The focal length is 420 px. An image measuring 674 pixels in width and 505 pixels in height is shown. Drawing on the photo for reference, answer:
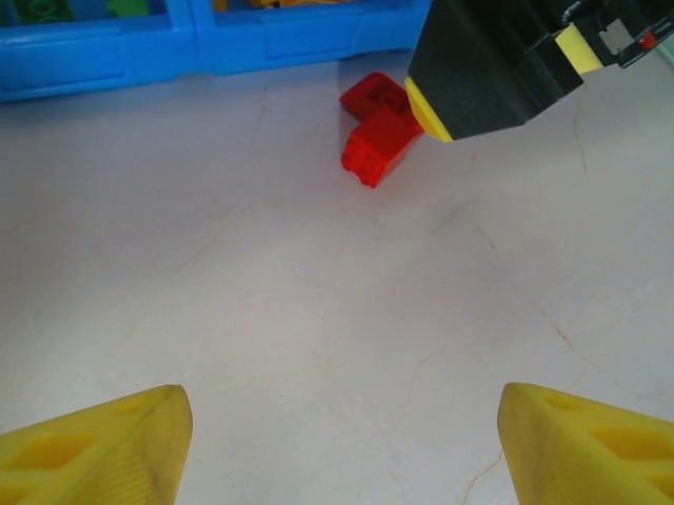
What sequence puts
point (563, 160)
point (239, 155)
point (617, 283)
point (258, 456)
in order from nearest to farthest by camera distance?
point (258, 456) < point (239, 155) < point (617, 283) < point (563, 160)

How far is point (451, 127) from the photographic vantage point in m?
0.177

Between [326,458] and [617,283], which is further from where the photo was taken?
[617,283]

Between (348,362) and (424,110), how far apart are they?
14.0 centimetres

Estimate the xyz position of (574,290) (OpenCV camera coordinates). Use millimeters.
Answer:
(167, 28, 290)

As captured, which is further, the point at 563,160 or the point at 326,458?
the point at 563,160

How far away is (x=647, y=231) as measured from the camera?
1.079 ft

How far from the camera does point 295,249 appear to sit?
0.258m

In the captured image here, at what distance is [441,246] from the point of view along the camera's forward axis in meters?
0.282

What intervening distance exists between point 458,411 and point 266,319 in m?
0.123

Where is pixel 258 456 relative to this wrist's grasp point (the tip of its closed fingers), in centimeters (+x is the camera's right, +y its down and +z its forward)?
(-4.1, 6.8, 11.4)

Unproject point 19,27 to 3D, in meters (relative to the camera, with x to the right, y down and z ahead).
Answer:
(-0.164, -0.115, 0.212)

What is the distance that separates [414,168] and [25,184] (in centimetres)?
24.8

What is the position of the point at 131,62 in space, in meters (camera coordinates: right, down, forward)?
(-0.122, -0.112, 0.241)

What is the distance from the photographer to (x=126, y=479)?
2.70 inches

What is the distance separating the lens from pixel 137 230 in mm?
241

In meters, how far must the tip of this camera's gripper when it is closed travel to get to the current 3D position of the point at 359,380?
0.146

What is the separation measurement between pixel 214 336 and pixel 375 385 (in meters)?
0.094

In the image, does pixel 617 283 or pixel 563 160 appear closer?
pixel 617 283

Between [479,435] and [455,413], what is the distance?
0.058ft

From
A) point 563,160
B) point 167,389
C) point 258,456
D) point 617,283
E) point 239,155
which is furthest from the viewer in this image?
point 563,160

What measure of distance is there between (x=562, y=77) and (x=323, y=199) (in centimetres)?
16.2

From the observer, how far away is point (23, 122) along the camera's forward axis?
0.833 feet

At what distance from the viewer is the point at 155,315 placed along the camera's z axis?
8.84 inches

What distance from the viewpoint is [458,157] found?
31.8cm

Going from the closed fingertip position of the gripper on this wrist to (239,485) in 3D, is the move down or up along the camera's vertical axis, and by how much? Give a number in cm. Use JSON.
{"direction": "down", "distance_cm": 7.9}

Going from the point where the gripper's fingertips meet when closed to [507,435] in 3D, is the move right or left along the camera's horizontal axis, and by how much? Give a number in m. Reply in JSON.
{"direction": "right", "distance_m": 0.036}
